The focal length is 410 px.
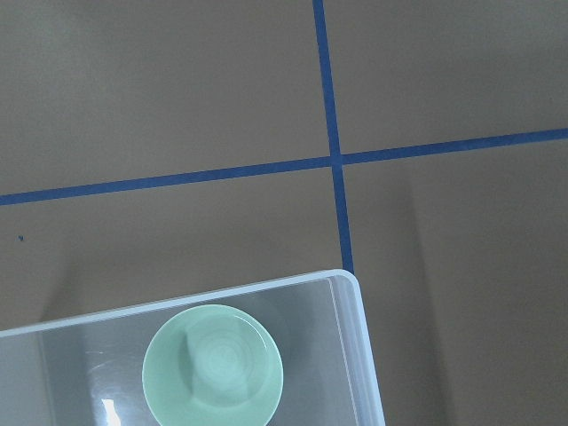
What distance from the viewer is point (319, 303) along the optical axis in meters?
0.388

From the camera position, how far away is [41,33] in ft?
1.378

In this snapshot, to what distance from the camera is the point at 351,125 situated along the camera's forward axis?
0.396m

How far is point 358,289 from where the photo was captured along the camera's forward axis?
0.960ft

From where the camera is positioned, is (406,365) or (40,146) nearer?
(406,365)

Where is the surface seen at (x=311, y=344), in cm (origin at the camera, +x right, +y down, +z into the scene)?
(2.5, 12.1, 38.7)

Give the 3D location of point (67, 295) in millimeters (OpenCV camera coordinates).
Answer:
(-211, 79, 403)

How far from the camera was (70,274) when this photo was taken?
1.325 feet

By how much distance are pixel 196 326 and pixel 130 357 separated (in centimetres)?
7.5

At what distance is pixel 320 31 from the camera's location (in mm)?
402

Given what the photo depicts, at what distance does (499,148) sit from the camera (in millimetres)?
386

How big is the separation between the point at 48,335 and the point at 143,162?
0.622ft

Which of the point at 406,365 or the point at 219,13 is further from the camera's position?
the point at 219,13

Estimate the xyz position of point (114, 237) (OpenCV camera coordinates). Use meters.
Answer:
(-0.167, 0.022, 0.404)

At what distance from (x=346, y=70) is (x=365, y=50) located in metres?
0.027

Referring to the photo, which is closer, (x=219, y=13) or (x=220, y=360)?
(x=220, y=360)

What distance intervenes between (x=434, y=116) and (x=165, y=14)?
28.3cm

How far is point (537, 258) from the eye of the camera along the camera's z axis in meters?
0.378

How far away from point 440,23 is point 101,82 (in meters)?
0.337

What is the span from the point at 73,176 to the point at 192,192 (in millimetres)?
121

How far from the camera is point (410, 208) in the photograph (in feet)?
1.273
